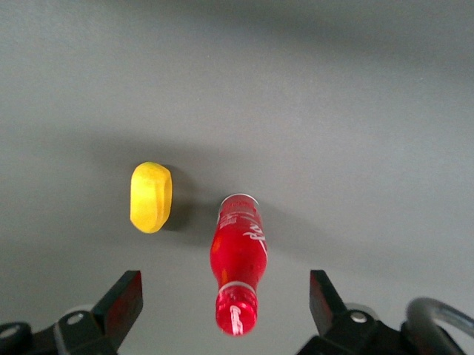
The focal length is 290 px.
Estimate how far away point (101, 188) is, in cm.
33.9
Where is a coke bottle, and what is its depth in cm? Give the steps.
Location: (238, 261)
Edges: (210, 265), (266, 265)
Size in pixels = 266 − 210 = 56 px
Physical size ≈ 4.4 cm
Distance from the camera = focal length × physical size / size in pixels = 290 × 4.4 / 56 = 22.8 cm
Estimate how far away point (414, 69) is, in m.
0.31
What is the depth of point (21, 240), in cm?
35.4
